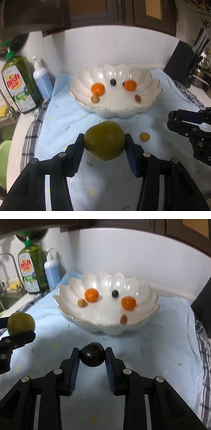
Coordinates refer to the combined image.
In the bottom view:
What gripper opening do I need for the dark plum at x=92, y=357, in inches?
Around 1.1 inches
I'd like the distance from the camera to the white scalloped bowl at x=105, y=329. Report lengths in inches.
Around 8.0 inches
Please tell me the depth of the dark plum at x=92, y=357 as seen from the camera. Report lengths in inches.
Around 4.3 inches
